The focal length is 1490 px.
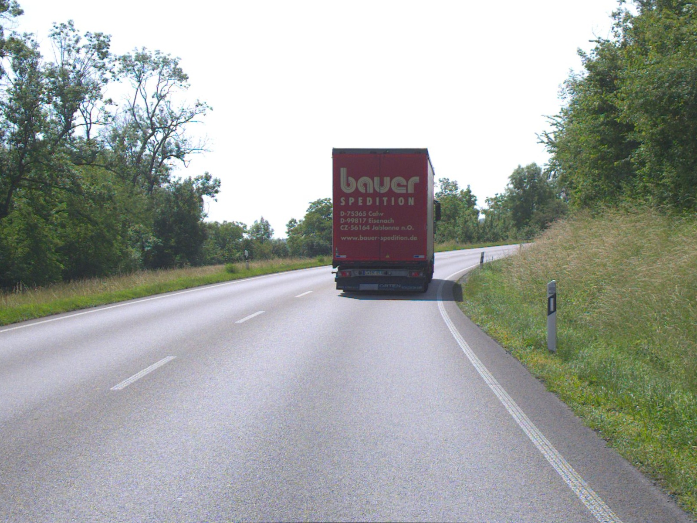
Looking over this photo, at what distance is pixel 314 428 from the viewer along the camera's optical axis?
39.3 ft

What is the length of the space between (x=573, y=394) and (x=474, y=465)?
4.61m

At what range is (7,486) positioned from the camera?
9301 millimetres

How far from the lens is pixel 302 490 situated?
9109 mm

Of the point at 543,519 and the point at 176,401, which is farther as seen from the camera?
the point at 176,401

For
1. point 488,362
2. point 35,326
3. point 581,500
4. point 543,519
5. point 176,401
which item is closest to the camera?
point 543,519

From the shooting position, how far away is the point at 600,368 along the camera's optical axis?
16.6m

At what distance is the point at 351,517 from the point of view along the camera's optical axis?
827 cm

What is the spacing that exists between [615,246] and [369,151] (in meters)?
8.50

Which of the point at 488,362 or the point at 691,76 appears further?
the point at 691,76

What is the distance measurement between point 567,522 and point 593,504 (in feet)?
1.82

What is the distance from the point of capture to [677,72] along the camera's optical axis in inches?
1184

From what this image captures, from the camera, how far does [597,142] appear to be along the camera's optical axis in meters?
49.8

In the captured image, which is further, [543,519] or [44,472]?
[44,472]

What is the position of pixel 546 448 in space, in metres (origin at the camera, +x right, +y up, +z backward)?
(1.45, -1.36, -10.94)

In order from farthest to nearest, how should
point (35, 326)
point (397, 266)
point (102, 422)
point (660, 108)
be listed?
point (397, 266)
point (660, 108)
point (35, 326)
point (102, 422)

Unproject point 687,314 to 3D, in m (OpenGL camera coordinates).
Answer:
(4.53, -0.71, -19.96)

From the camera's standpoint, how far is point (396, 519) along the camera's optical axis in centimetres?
818

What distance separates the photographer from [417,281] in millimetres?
39118

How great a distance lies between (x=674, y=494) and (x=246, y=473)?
2.74 meters

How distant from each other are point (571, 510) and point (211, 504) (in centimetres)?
207

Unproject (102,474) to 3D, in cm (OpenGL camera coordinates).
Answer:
(-162, -139, -985)

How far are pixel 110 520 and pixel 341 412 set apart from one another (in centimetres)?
521
